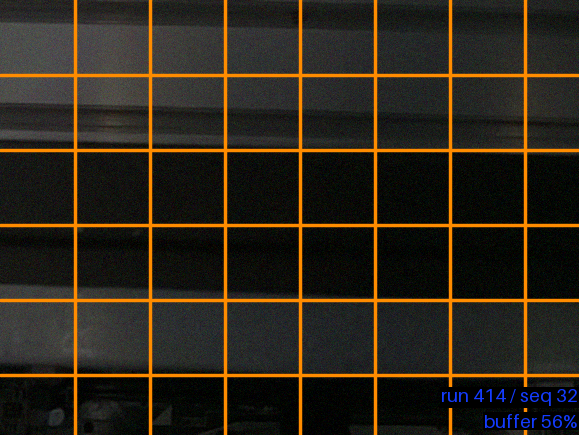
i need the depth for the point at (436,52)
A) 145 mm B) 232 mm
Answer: B
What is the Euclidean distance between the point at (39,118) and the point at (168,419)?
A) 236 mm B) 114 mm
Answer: B
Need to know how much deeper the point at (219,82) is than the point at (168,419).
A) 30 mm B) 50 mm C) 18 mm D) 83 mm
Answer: A
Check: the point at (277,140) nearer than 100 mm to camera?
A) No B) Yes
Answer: A
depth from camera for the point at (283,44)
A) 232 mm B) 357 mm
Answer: A
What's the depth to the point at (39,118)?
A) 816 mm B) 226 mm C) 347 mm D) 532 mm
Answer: B
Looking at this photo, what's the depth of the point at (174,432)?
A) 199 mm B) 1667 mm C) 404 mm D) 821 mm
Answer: A
